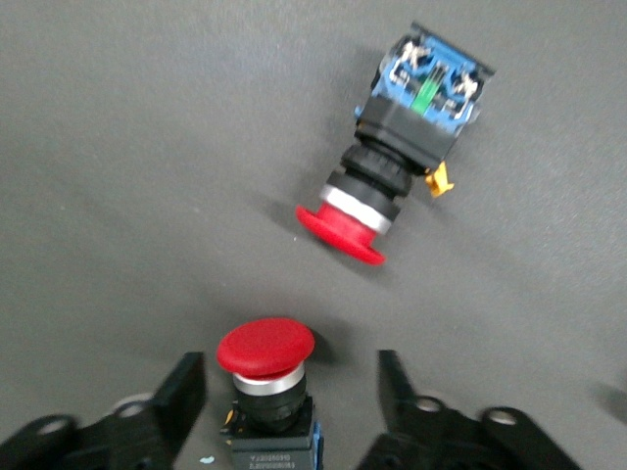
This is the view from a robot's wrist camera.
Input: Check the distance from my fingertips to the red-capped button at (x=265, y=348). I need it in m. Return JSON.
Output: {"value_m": 0.029}
